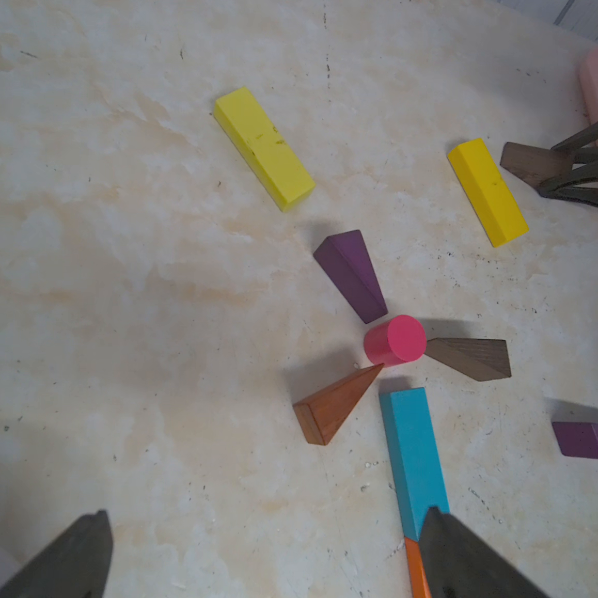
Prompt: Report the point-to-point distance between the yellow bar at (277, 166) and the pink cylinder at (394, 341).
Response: 14.2 cm

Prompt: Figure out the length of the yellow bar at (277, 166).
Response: 9.2 cm

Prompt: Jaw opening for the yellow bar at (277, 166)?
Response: 3.2 cm

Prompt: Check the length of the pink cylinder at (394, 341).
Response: 4.0 cm

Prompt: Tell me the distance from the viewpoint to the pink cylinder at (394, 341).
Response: 22.8 cm

